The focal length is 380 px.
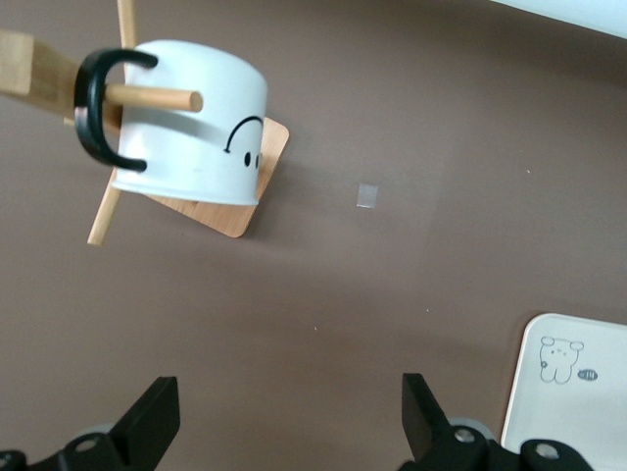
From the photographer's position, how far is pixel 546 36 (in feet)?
1.604

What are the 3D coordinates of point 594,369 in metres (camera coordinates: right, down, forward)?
(0.382, 0.178, 0.517)

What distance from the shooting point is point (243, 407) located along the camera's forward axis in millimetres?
526

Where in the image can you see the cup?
(191, 122)

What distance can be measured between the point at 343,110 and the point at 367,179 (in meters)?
0.095

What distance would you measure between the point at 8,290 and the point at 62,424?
7.91 inches

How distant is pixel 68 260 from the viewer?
514 millimetres

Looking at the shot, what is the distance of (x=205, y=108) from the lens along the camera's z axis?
0.708 feet

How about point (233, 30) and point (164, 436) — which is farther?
point (233, 30)

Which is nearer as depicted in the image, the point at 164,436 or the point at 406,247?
the point at 164,436

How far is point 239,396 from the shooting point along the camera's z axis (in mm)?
525

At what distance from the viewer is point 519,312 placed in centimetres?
51.4

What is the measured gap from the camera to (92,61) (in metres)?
0.183

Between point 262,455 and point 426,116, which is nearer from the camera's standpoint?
point 426,116

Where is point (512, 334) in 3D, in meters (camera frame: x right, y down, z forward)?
(0.269, 0.129, 0.517)

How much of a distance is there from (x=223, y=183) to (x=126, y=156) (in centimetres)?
5.7

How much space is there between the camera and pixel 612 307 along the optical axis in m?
0.513

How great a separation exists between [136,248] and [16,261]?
0.551ft
